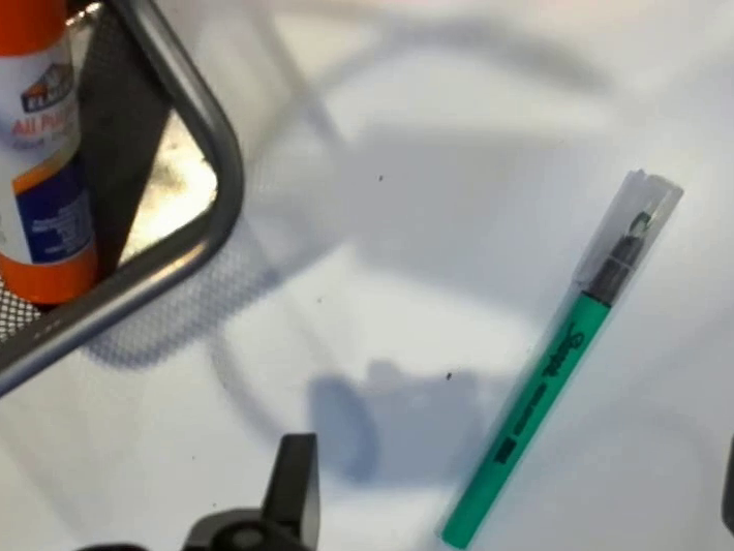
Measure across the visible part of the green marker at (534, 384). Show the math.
Real size ≈ 13.7 cm
Edges: (442, 538), (659, 177)
Size in the image = √((659 − 442)² + (538 − 177)²) = 421 px
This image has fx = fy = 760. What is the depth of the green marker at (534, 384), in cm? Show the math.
Distance from the camera = focal length × real size ÷ size in the image = 760 × 13.7 ÷ 421 = 24.7 cm
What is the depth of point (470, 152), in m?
0.234
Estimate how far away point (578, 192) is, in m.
0.239
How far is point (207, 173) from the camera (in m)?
0.230
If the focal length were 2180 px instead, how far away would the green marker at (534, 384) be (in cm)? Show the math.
Distance from the camera = focal length × real size ÷ size in the image = 2180 × 13.7 ÷ 421 = 70.9 cm
